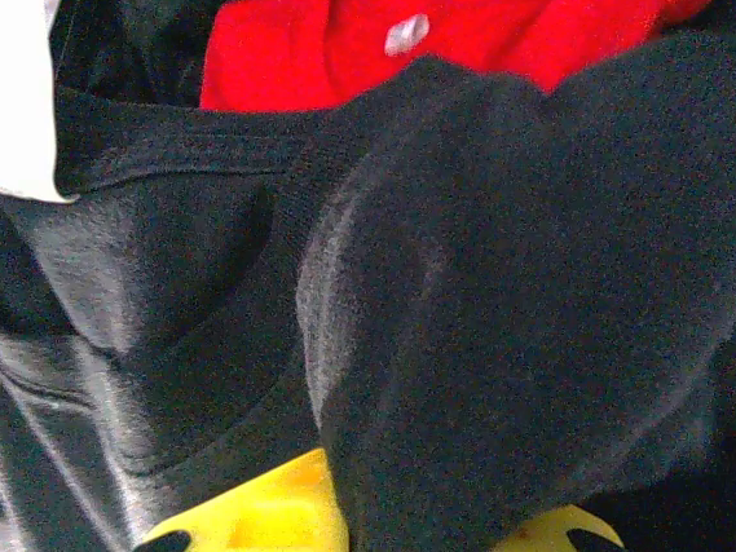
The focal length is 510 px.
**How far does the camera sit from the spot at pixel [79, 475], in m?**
0.136

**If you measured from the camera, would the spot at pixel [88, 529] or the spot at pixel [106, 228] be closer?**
spot at pixel [106, 228]

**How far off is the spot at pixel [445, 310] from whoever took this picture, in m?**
0.072

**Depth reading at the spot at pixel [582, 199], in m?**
0.071

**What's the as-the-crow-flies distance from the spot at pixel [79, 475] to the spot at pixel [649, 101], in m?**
0.157

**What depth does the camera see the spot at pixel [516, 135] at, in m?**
0.080

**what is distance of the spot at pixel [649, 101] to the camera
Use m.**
0.072

